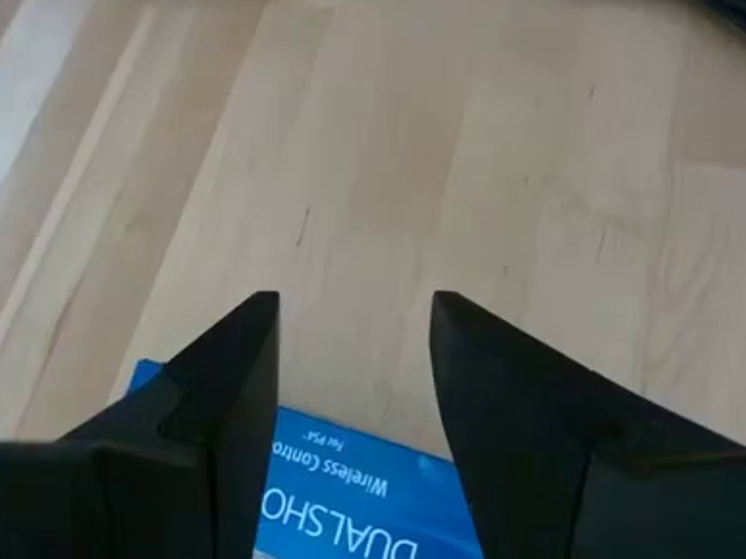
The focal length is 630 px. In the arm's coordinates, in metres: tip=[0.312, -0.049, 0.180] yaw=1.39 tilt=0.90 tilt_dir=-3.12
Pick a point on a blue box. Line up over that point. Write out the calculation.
Blue box: pixel (344, 492)
Going straight down, the gripper lands at: (412, 447)
Gap right in the image ~ -0.024 m
Gap up in the image ~ -0.014 m
Image right, in the arm's axes = (cos(yaw), sin(yaw)) = (cos(1.39), sin(1.39)) = (0.180, 0.984)
Image up, in the arm's axes = (-sin(yaw), cos(yaw)) = (-0.984, 0.180)
Move = gap right * image right + gap up * image up = -0.024 * (0.180, 0.984) + (-0.014) * (-0.984, 0.180) = (0.009, -0.026) m
New position = tip + move = (0.312, -0.049) + (0.009, -0.026) = (0.321, -0.075) m
Distance to move = sqrt(0.009**2 + (-0.026)**2) = 0.028 m
Lined up before moving (within 0.02 m)? 0.028 >= 0.02, so no
